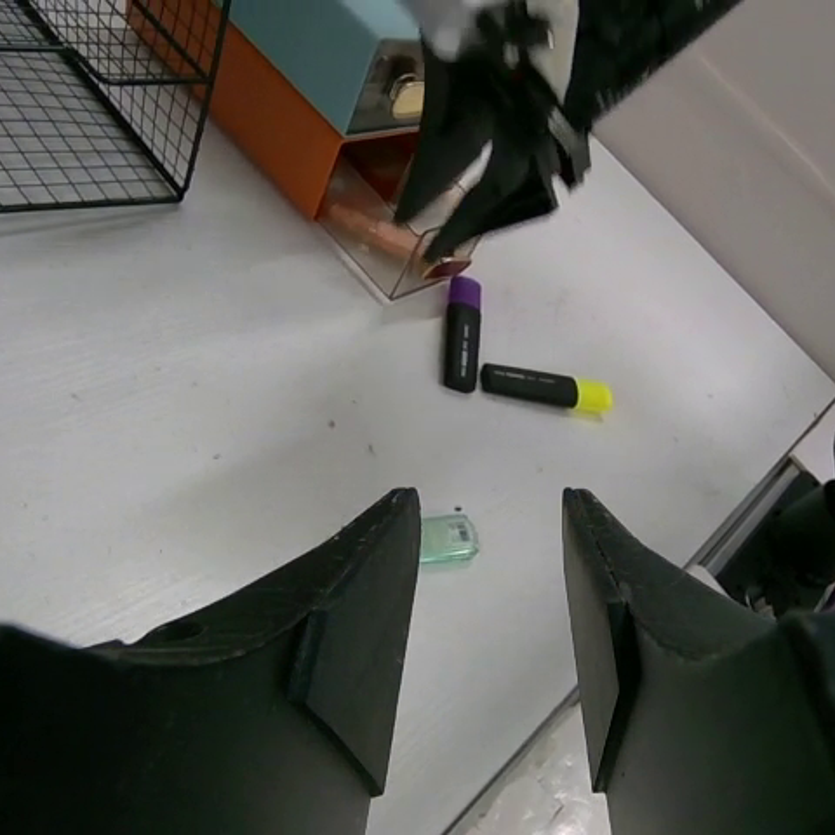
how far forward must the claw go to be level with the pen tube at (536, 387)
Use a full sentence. For the fingertips to be even with the pen tube at (536, 387), the arm must advance 25.3 cm.
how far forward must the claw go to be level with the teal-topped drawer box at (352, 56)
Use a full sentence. For the fingertips to be even with the teal-topped drawer box at (352, 56), the arm must advance 35.5 cm.
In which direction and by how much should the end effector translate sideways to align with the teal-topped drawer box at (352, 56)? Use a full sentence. Centering the tool tip on the teal-topped drawer box at (352, 56) calls for a sideways translation of 9.1 cm to the left.
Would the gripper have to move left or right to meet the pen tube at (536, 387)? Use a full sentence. Measured against the claw, the pen tube at (536, 387) lies right.
